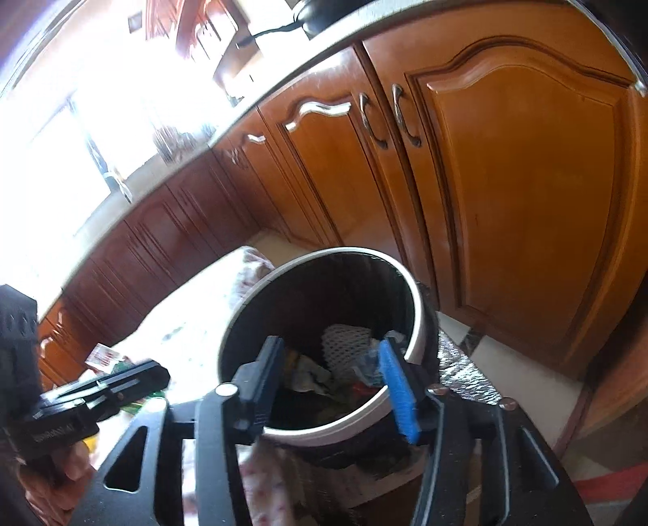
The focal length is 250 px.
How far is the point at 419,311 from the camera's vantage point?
17.3 cm

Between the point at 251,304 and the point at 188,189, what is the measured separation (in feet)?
4.693

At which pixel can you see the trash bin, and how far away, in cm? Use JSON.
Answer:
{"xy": [421, 344], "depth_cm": 15.9}

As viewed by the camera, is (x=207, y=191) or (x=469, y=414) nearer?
(x=469, y=414)

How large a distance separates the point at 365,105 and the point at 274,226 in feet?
3.695

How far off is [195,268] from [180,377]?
1430 mm

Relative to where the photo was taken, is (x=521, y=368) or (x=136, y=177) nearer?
(x=521, y=368)

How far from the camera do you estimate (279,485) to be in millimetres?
157

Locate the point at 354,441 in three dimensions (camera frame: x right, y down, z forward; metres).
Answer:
(0.018, 0.118, 0.151)

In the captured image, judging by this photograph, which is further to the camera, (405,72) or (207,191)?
(207,191)

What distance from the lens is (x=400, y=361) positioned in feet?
0.338

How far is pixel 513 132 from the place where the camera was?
0.704 feet

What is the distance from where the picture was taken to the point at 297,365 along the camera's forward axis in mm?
289

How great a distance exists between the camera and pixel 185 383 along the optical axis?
10.30 inches

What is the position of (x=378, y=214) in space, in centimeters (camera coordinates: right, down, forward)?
(12.2, -15.5, 59.1)

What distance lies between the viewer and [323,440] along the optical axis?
14.3cm

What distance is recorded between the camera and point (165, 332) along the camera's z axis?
14.71 inches

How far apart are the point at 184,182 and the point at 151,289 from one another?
739 millimetres
